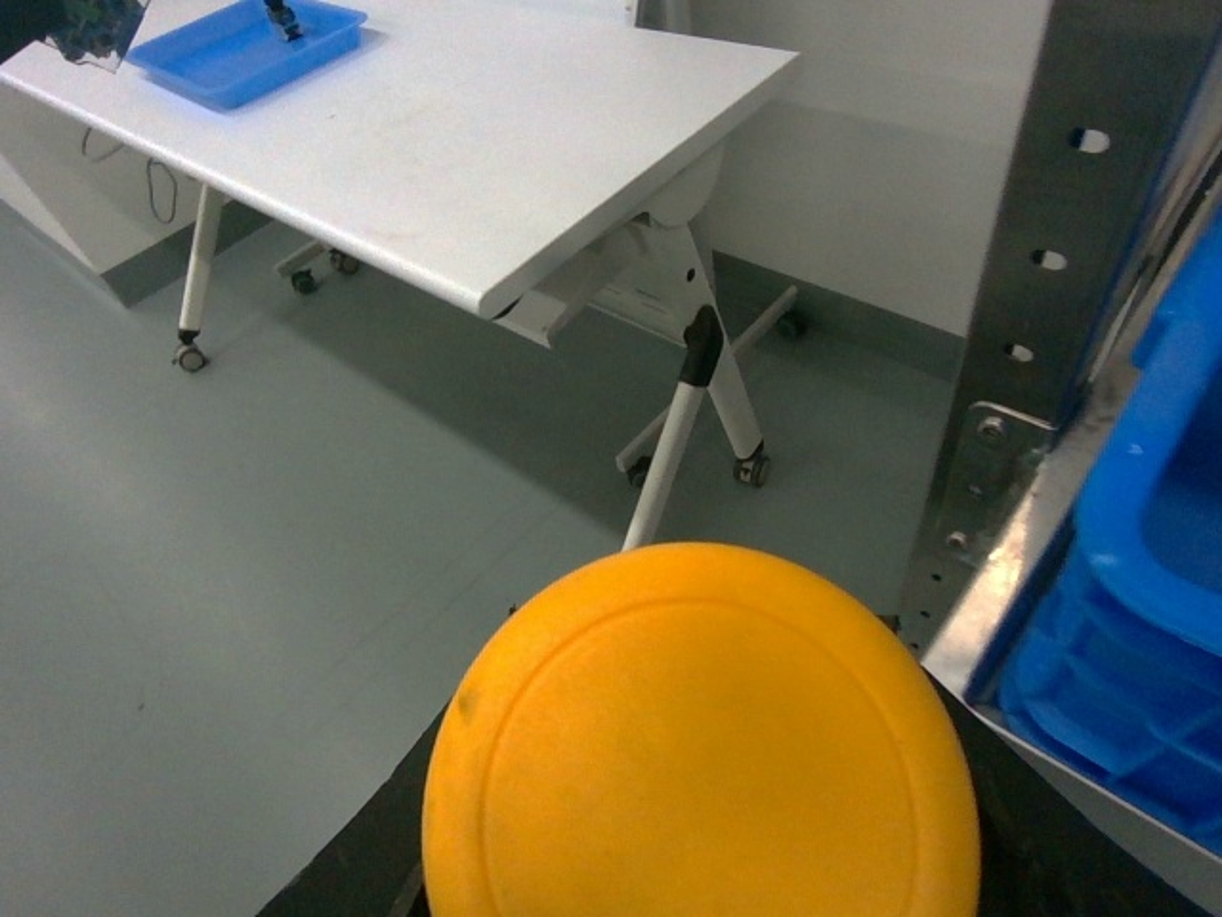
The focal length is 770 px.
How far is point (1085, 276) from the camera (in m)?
0.30
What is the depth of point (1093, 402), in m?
0.38
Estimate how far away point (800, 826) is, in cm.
6.2
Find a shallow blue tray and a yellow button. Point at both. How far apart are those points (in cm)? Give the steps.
Shallow blue tray: at (247, 46), depth ≈ 111.9 cm
Yellow button: at (695, 747), depth ≈ 6.3 cm
Offset across the image ≈ 85.7 cm
Depth offset = 111.9 - 6.3 = 105.6 cm
Total distance = sqrt(offset across the image^2 + depth offset^2) = sqrt(85.7^2 + 105.6^2) = 136.0 cm
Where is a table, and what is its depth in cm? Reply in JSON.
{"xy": [459, 153], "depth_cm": 78.0}
